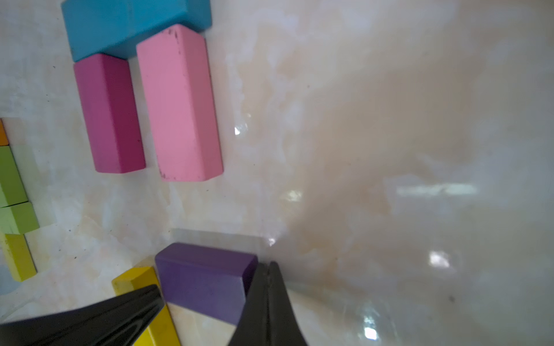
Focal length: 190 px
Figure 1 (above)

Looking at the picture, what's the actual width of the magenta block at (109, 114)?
31 millimeters
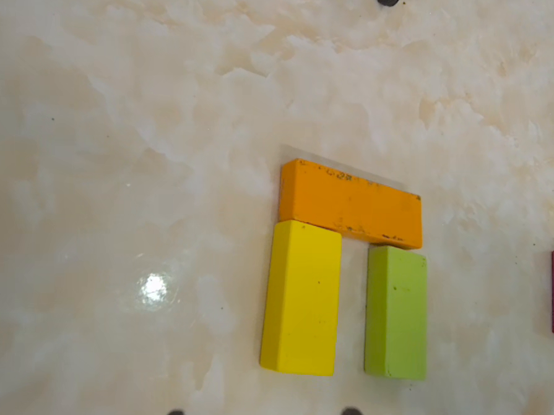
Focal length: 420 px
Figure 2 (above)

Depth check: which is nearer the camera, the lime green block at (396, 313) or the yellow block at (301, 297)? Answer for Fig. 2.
the yellow block
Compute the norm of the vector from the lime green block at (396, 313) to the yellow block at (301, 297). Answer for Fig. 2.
58 millimeters
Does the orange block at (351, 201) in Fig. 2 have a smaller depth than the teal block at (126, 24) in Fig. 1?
no
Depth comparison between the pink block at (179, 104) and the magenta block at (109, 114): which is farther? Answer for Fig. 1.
the magenta block
